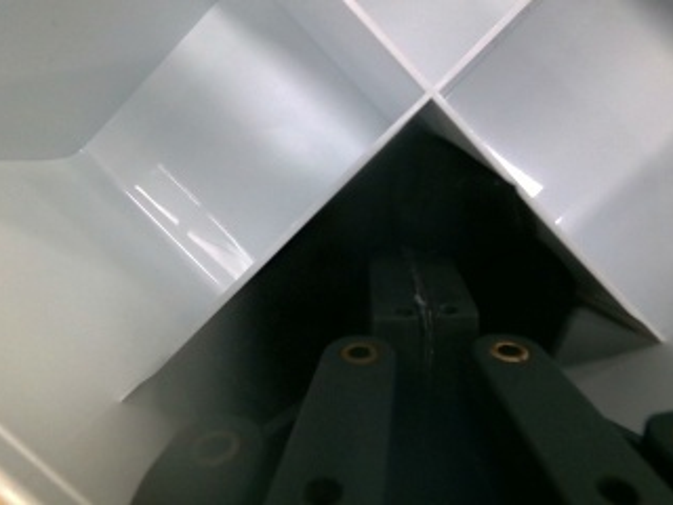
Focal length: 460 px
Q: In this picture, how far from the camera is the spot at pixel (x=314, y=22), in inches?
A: 4.2 in.
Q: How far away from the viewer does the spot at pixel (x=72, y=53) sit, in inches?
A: 3.8 in.
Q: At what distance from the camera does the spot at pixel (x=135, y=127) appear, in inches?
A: 5.1 in.
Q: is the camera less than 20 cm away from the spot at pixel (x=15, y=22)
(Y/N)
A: Y.
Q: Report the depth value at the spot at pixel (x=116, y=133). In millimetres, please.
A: 130 mm.
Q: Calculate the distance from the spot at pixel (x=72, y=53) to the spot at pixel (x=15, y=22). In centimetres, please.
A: 1.7 cm.
